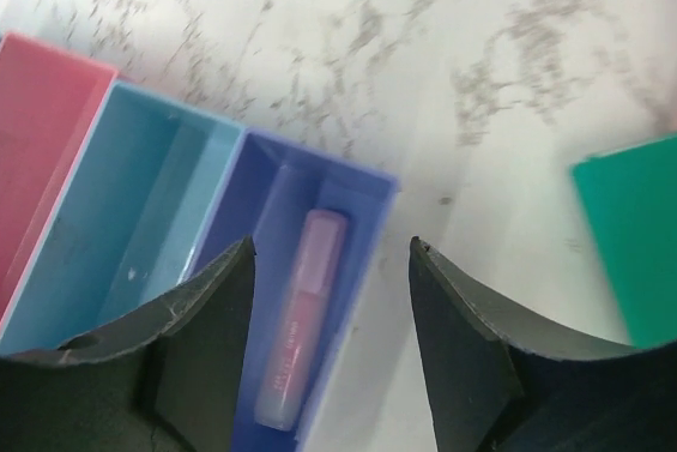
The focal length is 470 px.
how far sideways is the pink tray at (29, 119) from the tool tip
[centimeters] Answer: Around 17.8 cm to the left.
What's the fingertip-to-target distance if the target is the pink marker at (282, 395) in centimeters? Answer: 13.5 cm in a straight line.
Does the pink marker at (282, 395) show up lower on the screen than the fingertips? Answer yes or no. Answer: Yes.
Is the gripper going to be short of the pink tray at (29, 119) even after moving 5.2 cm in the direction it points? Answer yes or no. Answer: yes
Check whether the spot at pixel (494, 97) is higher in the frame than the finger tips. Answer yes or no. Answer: Yes.
